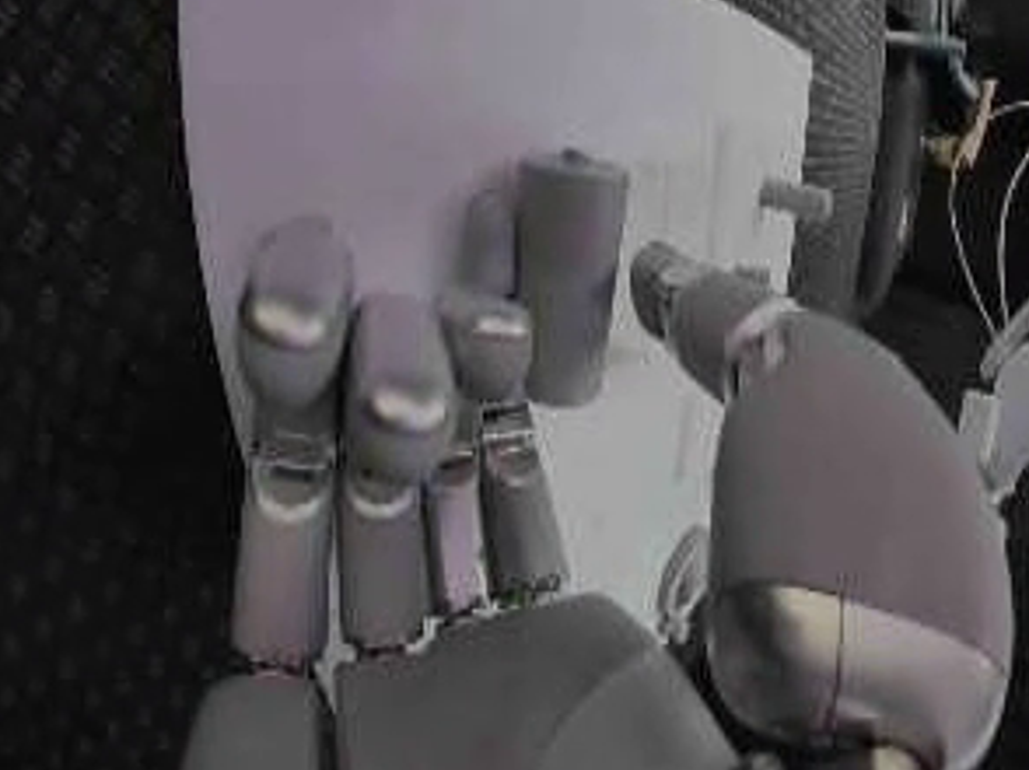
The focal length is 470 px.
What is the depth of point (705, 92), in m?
0.216
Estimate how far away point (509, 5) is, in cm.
13.0
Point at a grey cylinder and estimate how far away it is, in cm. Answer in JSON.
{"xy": [568, 208], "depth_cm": 12.3}
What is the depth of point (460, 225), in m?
0.137
